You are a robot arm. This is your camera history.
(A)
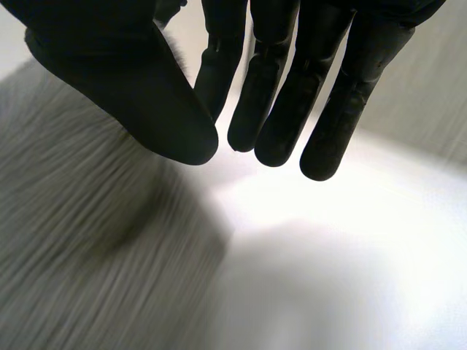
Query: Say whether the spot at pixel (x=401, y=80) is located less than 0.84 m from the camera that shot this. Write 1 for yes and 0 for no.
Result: 1
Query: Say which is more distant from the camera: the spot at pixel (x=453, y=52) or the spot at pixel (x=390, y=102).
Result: the spot at pixel (x=390, y=102)
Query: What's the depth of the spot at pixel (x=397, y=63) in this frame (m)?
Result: 0.564 m
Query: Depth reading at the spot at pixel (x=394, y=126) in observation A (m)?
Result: 0.592 m
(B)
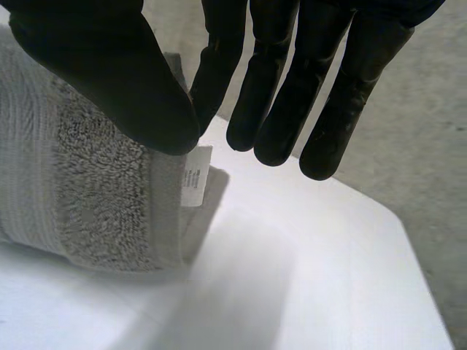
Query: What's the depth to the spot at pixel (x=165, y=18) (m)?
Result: 0.699 m
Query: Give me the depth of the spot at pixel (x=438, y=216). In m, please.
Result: 0.610 m
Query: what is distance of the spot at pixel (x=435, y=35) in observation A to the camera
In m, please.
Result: 0.509 m
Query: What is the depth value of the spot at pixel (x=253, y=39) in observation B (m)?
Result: 0.636 m
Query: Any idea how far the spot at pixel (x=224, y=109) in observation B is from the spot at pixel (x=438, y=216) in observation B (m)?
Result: 0.536 m
